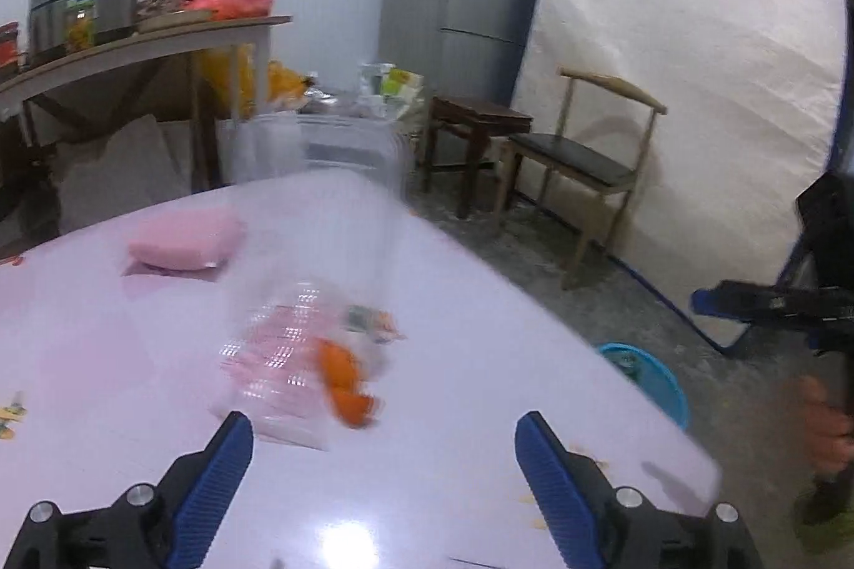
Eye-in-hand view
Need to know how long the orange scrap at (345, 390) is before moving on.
60 mm.

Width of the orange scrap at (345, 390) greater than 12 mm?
Yes.

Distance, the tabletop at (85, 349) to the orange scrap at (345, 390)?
216 mm.

